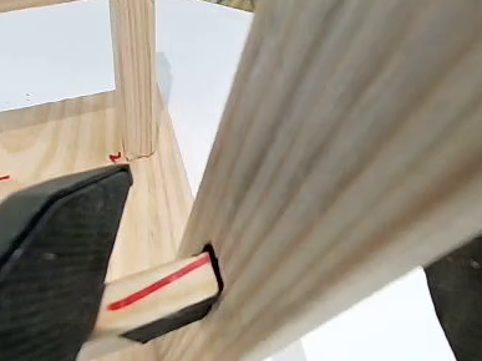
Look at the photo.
### How far away from the viewer does the crossbar sit in inches?
Approximately 3.3 in

### How wide should I open the fingers to get around the crossbar in inches?
Approximately 0.6 in

